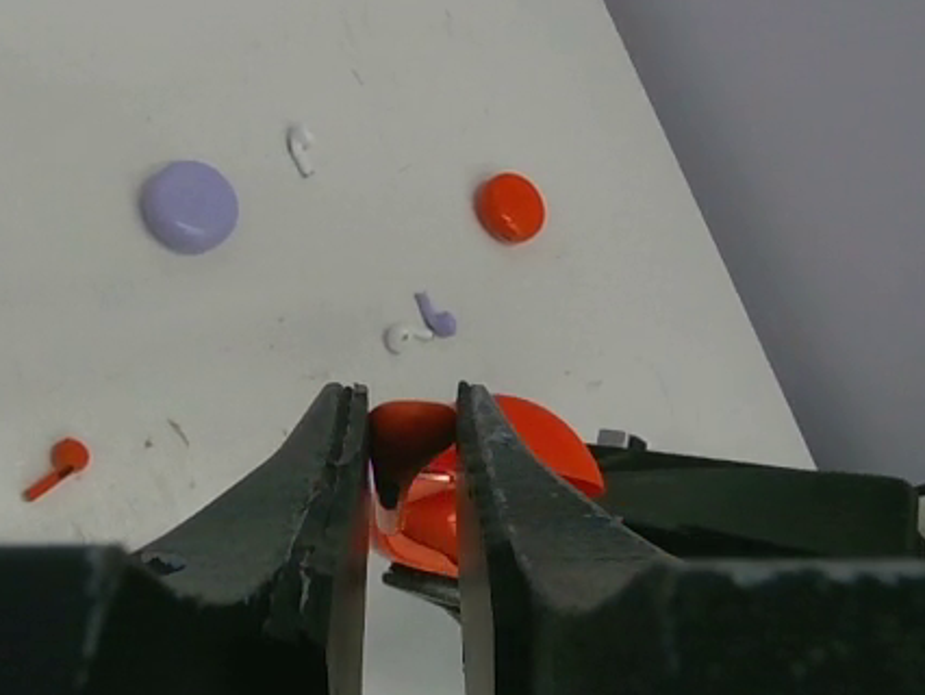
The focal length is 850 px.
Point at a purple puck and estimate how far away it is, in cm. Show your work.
Location: (187, 200)
Edges: (163, 167), (216, 247)
Span in pixels = √((216 − 163)² + (247 − 167)²) = 96 px
Physical span ≈ 4.9 cm
Depth = focal length × physical span / span in pixels = 850 × 4.9 / 96 = 43.4 cm
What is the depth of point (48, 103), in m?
0.440
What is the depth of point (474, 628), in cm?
11.0
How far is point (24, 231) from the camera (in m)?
0.413
